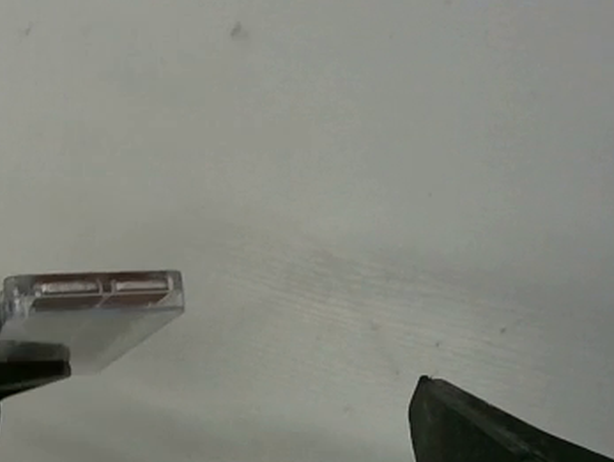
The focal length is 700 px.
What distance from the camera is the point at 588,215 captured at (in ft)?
1.345

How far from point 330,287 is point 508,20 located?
19.4 centimetres

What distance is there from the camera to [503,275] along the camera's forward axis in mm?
412

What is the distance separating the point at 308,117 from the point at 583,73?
0.161 meters

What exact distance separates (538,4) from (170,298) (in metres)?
0.346

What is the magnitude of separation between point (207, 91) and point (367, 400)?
240mm

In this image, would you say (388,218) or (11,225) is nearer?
(388,218)

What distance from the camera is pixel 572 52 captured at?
43.8 cm

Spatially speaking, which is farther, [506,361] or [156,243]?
[156,243]

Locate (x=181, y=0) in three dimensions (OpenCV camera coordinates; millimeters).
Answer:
(-94, -171, 525)

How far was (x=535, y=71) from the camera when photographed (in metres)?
0.441

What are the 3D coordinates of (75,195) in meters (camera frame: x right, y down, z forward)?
(-0.171, -0.027, 0.502)

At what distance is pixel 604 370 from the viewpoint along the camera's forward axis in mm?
385

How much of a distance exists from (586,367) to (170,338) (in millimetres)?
244

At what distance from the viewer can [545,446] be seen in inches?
4.01

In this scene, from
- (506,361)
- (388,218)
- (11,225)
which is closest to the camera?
(506,361)

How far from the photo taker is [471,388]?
0.398 m

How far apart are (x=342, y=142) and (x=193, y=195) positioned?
0.346 feet

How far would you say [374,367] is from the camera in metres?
0.414

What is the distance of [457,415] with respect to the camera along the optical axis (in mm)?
122

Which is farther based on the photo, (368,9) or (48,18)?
(48,18)

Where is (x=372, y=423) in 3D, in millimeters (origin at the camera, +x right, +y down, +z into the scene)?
(37, 112, 405)

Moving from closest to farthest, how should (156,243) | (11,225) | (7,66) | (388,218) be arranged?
1. (388,218)
2. (156,243)
3. (11,225)
4. (7,66)
